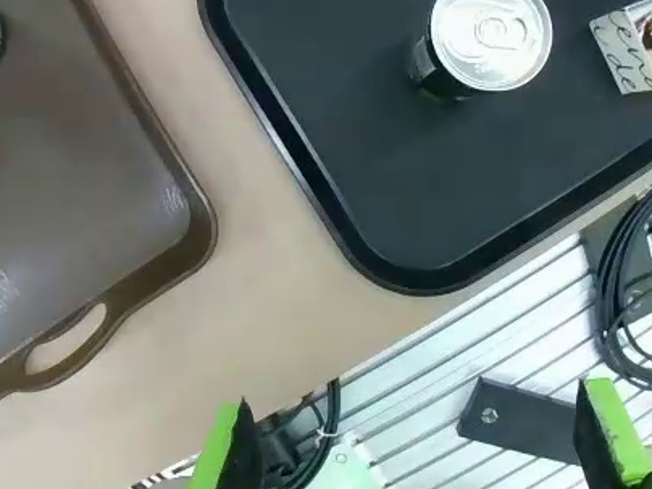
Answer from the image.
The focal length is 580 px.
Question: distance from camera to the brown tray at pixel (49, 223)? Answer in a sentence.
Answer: The distance from the camera to the brown tray at pixel (49, 223) is 36.0 cm.

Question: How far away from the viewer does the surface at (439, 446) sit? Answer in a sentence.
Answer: The range from the camera to the surface at (439, 446) is 54.6 cm.

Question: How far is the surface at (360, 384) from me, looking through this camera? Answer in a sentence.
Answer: Relative to the camera, the surface at (360, 384) sits at a depth of 53.4 cm.

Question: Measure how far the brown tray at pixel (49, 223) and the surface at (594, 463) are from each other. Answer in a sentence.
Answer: Taking depth into account, the brown tray at pixel (49, 223) and the surface at (594, 463) are 35.4 cm apart.

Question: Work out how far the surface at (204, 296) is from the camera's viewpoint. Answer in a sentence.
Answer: Seen from the camera, the surface at (204, 296) lies at a depth of 36.9 cm.

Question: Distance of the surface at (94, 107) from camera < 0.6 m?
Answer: yes

